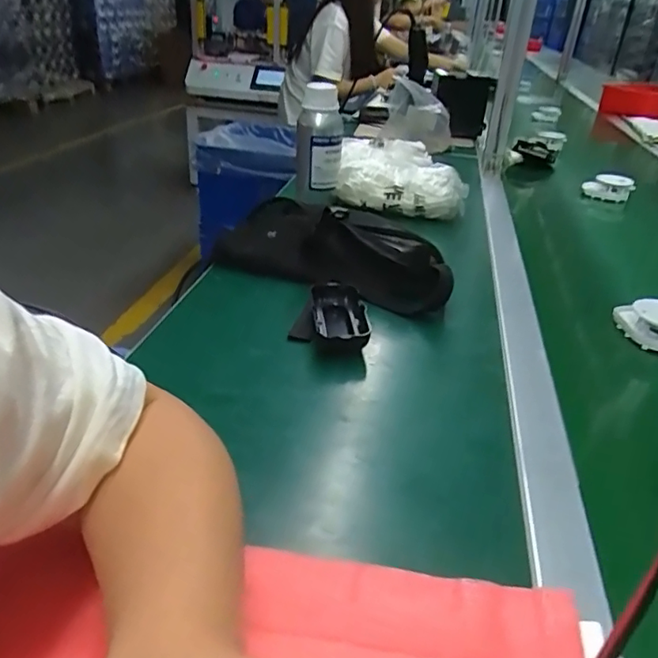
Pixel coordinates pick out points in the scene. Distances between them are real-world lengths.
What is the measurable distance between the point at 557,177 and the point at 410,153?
1.333ft

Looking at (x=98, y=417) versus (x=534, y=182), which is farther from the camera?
(x=534, y=182)

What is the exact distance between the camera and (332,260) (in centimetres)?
67.1

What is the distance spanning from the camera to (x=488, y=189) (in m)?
1.050

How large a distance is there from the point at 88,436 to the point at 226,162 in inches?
72.26

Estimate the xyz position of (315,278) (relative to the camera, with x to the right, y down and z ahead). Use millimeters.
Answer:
(-16, -60, 672)

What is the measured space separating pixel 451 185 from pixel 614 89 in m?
1.525

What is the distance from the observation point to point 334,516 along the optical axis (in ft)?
1.245

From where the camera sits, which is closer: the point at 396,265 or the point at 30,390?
the point at 30,390

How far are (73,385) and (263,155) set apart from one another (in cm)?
176.8

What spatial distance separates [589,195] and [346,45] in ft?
5.425

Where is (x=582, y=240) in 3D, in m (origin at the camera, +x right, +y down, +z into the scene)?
(0.531, -0.187, 1.172)

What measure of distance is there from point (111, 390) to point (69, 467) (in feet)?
0.136

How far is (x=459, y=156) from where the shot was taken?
1289 millimetres

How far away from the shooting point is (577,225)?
3.805ft

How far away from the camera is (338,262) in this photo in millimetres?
671

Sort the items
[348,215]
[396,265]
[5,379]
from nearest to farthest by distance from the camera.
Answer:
[5,379]
[396,265]
[348,215]

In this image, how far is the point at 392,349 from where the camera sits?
1.899 feet

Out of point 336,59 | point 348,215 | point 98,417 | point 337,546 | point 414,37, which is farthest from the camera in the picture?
point 336,59

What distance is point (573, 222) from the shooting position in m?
1.165

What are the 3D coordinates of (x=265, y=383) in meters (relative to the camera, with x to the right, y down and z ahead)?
(-0.056, 0.049, 0.496)

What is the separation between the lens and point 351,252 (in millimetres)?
664

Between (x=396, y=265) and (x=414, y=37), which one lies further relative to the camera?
(x=414, y=37)
